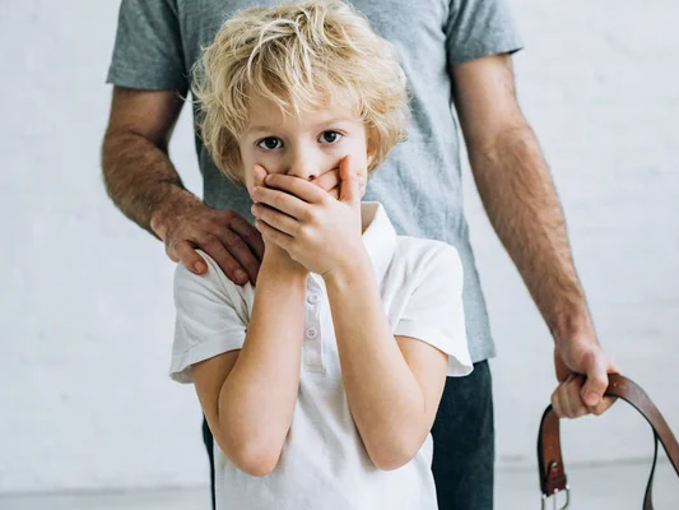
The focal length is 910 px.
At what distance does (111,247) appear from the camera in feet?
10.2

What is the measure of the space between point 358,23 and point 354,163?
17cm

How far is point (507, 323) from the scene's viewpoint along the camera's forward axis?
10.6 feet

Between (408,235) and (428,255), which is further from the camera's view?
(408,235)

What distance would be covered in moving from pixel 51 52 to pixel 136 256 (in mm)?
746

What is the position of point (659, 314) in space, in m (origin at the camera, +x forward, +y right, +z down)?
(3.24, 1.15, 0.21)

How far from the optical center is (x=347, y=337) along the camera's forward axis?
90cm

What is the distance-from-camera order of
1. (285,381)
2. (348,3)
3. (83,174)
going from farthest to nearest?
(83,174)
(348,3)
(285,381)

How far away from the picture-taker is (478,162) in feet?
4.56

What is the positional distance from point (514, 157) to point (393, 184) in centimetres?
21

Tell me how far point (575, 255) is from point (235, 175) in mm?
2322

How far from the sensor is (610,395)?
116 cm

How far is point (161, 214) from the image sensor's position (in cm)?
123

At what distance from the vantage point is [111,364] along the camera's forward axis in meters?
3.15

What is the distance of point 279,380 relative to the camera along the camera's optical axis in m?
0.90

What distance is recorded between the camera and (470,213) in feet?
10.6

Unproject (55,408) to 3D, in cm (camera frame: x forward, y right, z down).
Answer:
(317, -99, 53)

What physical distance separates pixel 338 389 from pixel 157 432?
7.79 ft

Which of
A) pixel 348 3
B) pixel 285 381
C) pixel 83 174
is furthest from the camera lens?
pixel 83 174

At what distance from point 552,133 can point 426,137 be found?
6.57 feet

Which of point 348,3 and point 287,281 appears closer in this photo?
point 287,281

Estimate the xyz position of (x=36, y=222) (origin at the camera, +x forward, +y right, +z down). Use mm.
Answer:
(3108, -1035, -111)

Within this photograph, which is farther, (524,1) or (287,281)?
(524,1)
